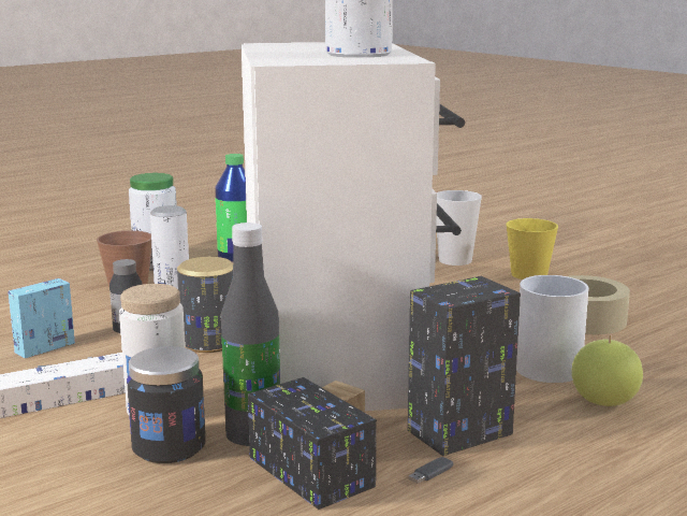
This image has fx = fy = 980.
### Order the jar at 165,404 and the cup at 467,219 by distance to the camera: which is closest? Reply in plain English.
Looks like the jar.

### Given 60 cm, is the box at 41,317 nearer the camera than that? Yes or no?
no

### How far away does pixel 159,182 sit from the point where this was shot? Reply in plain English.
About 155.7 cm from the camera.

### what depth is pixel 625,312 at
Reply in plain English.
The camera is 134.3 cm from pixel 625,312.

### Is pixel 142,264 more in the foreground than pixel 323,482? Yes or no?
no

